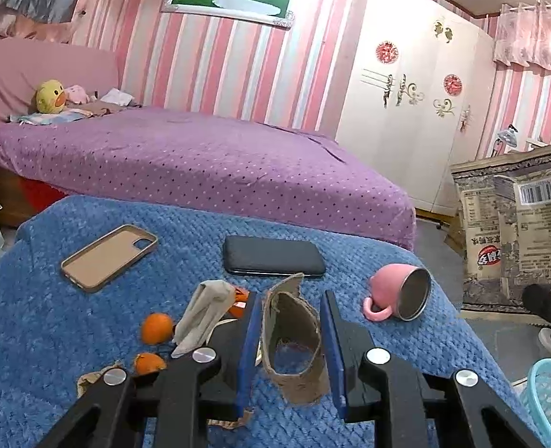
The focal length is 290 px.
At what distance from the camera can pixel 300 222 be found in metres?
1.11

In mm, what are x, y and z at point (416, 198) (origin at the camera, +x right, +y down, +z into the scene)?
(1362, -251, 2630)

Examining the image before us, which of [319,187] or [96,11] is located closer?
[319,187]

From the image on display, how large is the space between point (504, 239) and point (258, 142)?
4.791 feet

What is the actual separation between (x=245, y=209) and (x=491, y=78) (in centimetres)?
296.9

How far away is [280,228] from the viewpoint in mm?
538

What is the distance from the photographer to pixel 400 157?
2461 millimetres

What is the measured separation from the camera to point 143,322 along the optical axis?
0.27m

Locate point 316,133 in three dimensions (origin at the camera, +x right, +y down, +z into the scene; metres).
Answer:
(0.395, -0.883, 2.775)

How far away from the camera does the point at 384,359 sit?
0.230 feet

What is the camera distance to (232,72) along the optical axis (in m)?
2.61

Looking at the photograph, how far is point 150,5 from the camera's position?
85.92 inches

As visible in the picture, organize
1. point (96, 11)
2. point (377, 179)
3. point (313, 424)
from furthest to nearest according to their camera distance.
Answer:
1. point (96, 11)
2. point (377, 179)
3. point (313, 424)

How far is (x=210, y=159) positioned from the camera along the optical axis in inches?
41.50

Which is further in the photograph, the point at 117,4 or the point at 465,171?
the point at 117,4

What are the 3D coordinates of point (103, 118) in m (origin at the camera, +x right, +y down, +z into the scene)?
(-1.096, -0.668, 1.559)

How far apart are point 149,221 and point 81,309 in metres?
0.22

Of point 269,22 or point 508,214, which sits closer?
point 508,214

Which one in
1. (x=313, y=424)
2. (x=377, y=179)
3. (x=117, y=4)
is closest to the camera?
(x=313, y=424)

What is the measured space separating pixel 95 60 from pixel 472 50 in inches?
139.62

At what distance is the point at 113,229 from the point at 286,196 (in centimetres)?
72.4

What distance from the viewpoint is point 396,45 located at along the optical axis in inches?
80.69

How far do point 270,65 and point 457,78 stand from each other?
6.030 ft
